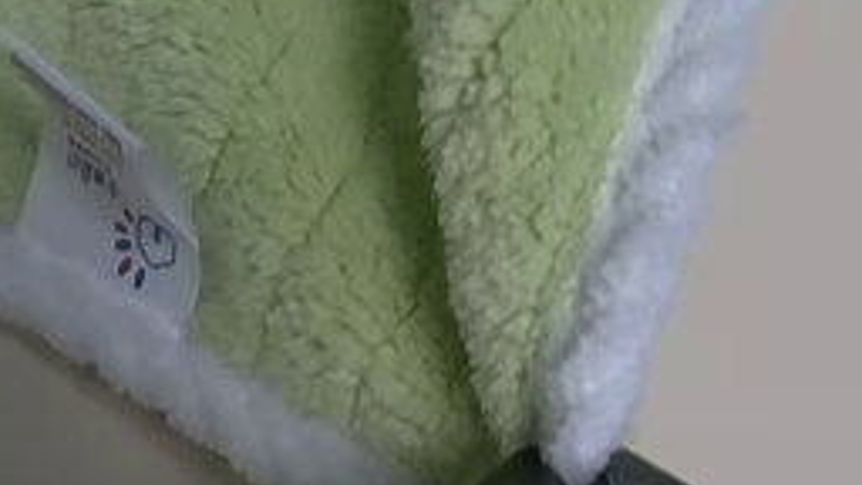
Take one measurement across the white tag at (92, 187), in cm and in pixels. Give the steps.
Physical span ≈ 1.7 cm
Opposite edges: (39, 248), (136, 140)
Span in pixels = √((136 - 39)² + (248 - 140)²) = 145 px
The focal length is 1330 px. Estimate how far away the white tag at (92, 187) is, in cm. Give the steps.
Distance = focal length · physical span / span in pixels = 1330 · 1.7 / 145 = 15.6 cm
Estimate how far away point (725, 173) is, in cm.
18.8
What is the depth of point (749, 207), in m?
0.188
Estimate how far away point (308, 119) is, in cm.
15.8
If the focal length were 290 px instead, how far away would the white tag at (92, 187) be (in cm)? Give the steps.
Distance = focal length · physical span / span in pixels = 290 · 1.7 / 145 = 3.4 cm
